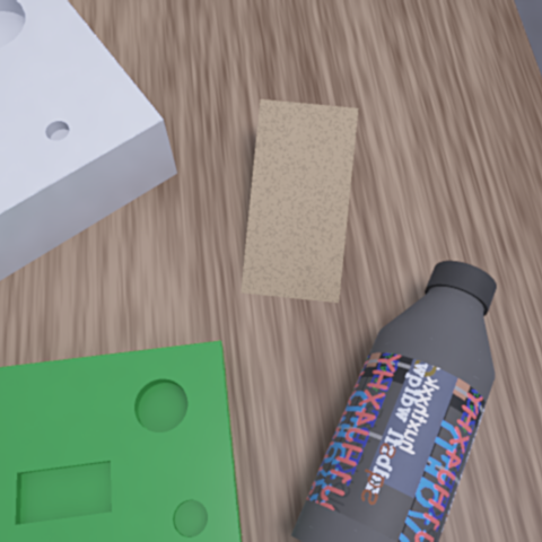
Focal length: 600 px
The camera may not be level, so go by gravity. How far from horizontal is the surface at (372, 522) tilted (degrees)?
7
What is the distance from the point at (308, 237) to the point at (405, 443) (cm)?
11.9
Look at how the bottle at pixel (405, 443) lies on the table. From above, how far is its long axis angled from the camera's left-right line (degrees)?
64
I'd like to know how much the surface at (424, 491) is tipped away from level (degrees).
24
